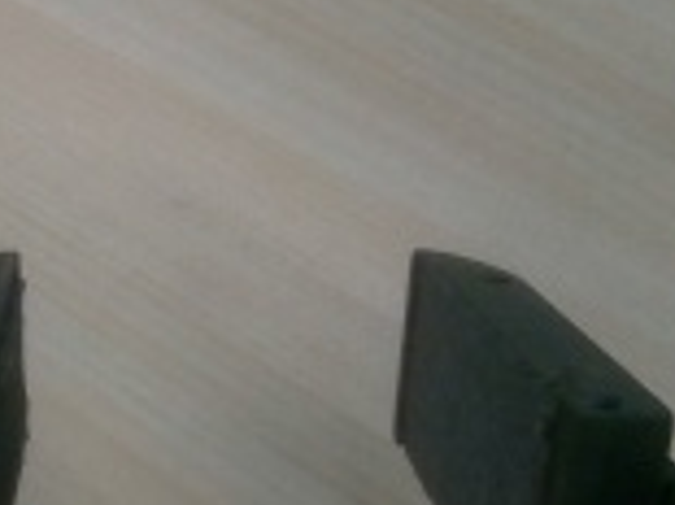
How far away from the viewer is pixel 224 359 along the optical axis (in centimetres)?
14.6

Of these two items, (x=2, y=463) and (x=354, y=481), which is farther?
(x=354, y=481)

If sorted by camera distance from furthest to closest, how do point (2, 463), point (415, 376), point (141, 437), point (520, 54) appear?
point (520, 54) > point (141, 437) > point (415, 376) > point (2, 463)

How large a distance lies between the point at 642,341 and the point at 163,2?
0.311 feet

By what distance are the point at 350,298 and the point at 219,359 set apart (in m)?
0.023

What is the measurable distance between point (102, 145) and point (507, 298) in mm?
87

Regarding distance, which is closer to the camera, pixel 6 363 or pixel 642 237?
pixel 6 363

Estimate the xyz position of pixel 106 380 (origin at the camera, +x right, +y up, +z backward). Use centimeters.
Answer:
(-3.6, -2.0, -14.4)

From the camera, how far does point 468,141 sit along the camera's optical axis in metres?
0.161

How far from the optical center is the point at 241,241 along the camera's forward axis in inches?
5.98

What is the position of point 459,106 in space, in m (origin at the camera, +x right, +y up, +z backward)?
(0.019, 0.024, -0.163)

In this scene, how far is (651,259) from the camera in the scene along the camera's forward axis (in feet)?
0.513

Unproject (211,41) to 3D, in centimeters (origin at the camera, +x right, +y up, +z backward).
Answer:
(-2.2, 3.6, -16.3)

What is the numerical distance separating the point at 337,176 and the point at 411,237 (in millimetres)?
15

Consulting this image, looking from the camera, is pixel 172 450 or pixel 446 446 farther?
pixel 172 450

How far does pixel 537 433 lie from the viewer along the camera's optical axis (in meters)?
0.077

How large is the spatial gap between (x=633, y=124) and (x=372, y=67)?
42mm

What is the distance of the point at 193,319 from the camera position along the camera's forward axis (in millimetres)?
147

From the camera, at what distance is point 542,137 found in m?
0.162

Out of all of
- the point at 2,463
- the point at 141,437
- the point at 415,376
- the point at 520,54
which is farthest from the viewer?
the point at 520,54

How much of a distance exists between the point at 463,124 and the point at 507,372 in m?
0.085

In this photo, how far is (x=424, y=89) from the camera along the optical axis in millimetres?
163

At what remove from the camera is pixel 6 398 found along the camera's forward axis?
0.280 ft
